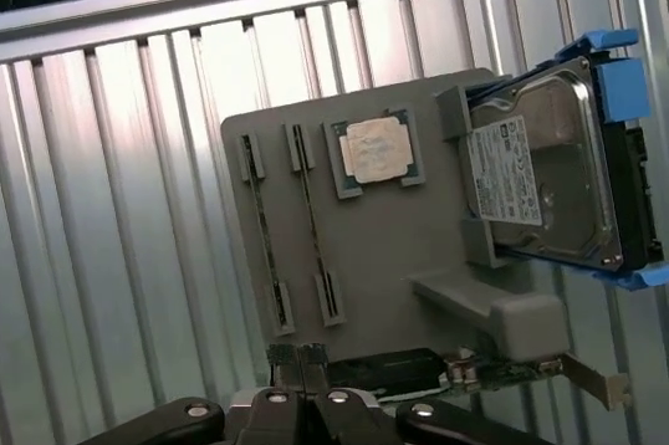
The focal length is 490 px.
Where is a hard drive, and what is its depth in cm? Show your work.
Position in the image: (553, 175)
Opposite edges: (537, 71), (571, 263)
Size in the image = sqrt((571 - 537)**2 + (263 - 71)**2) = 195 px
Real size ~ 10.1 cm
Distance from the camera = focal length * real size / size in the image = 490 * 10.1 / 195 = 25.4 cm
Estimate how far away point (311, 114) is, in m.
0.359
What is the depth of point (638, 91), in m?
0.211
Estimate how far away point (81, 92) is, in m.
0.364
